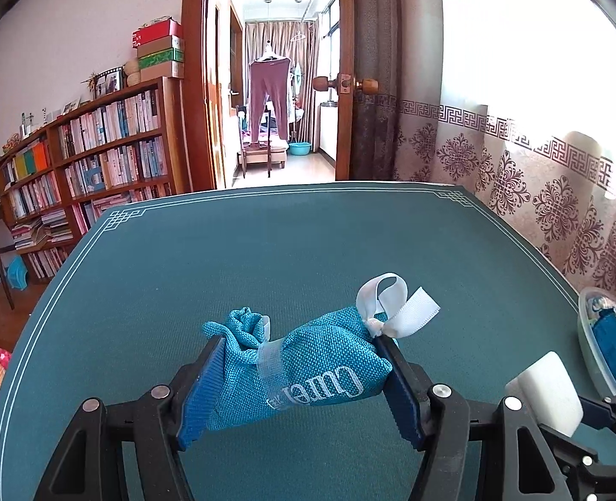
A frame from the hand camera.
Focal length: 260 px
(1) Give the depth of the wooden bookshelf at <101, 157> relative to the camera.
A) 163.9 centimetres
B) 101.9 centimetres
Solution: B) 101.9 centimetres
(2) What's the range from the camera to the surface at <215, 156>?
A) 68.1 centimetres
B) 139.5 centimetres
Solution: B) 139.5 centimetres
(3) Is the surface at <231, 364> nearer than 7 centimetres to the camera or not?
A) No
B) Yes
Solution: A) No
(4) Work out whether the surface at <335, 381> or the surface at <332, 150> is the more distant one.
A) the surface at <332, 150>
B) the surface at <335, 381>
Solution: A) the surface at <332, 150>
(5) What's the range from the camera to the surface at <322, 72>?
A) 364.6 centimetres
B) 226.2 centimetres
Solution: A) 364.6 centimetres
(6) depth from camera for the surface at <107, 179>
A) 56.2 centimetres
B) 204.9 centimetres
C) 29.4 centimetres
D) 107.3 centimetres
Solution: D) 107.3 centimetres
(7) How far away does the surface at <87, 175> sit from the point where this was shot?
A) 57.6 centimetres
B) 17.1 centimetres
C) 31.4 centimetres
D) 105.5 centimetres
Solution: D) 105.5 centimetres
